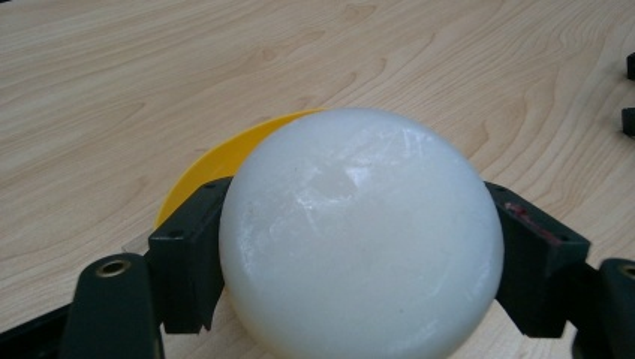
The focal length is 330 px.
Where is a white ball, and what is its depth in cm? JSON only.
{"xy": [363, 235], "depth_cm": 6.8}
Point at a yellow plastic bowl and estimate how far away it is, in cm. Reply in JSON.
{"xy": [219, 163], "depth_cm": 15.8}
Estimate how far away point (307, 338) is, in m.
0.064
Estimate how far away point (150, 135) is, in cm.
22.2
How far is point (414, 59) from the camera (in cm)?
28.1
